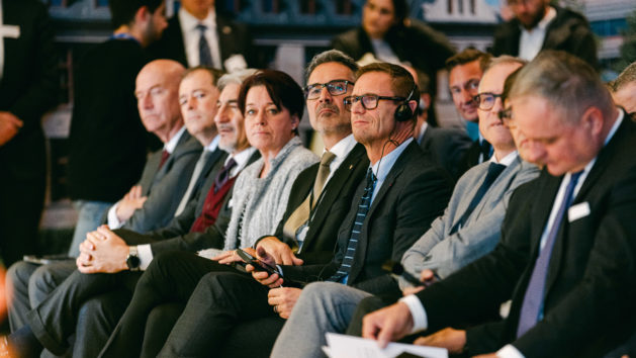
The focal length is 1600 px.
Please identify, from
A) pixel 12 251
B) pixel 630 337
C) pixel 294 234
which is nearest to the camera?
pixel 630 337

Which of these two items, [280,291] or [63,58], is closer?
[280,291]

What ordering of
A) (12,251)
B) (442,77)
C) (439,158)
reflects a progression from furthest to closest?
(442,77) → (12,251) → (439,158)

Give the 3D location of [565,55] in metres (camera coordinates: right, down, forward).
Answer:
(0.61, -0.31, 3.95)

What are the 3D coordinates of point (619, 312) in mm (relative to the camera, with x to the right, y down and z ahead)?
(685, 305, 3643)

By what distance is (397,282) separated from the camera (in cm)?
512

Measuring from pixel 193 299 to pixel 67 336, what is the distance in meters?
1.92

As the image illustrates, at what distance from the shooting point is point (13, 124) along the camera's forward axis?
437 inches

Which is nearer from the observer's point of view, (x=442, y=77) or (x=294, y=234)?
(x=294, y=234)

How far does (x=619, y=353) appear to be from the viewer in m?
3.75

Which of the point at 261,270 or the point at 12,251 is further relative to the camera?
the point at 12,251

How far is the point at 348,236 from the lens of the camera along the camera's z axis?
5.85 metres

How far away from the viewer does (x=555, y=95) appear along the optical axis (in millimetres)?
3826

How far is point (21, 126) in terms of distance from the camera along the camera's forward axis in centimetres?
1121

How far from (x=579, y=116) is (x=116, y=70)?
7.00 metres

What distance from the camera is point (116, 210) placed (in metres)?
9.32

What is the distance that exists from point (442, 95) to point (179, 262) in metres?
8.72

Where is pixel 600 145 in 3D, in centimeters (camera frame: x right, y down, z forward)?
(68, -8, 388)

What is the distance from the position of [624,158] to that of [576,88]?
20 cm

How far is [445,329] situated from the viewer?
446 cm

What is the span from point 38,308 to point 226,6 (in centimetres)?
585

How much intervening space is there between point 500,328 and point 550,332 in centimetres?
56

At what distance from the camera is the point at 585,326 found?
3607 millimetres
